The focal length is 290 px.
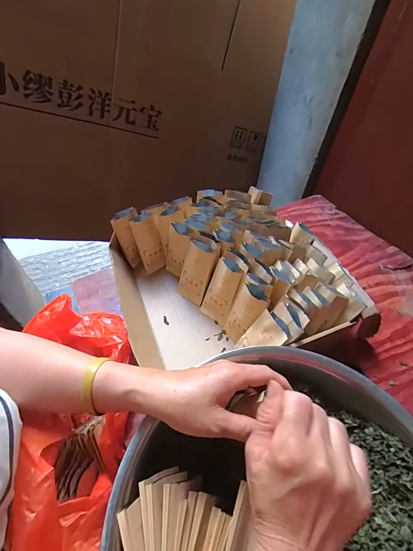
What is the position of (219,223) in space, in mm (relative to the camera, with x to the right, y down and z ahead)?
(23, -88, 495)

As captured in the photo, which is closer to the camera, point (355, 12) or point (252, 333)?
point (252, 333)

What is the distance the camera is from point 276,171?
3.171 feet

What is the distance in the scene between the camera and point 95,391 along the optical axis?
29.3 cm

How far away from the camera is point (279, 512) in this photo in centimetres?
20.5

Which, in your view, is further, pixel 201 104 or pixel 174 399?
pixel 201 104

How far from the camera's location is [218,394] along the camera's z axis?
27.3cm

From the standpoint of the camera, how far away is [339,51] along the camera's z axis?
66.2 centimetres

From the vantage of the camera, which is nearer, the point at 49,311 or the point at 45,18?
the point at 49,311

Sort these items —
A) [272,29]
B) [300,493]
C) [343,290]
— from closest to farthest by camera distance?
[300,493]
[343,290]
[272,29]

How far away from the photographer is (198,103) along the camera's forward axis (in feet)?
3.01

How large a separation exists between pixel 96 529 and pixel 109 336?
0.20m

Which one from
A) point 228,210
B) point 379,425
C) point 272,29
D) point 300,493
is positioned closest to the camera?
point 300,493

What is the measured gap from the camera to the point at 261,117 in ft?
3.46

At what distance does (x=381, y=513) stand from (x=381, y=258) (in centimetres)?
45.2

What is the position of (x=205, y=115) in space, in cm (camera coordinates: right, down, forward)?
(-0.3, -52.5, 95.1)

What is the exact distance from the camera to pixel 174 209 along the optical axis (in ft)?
1.70

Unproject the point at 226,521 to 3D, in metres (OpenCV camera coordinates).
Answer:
(0.019, 0.238, 0.280)

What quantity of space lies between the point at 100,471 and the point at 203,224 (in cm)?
36.8

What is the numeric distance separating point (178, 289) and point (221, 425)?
11.40 inches

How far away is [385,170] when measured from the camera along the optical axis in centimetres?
74.3

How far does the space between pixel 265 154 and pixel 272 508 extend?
100.1 cm

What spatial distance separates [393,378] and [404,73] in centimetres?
59.9
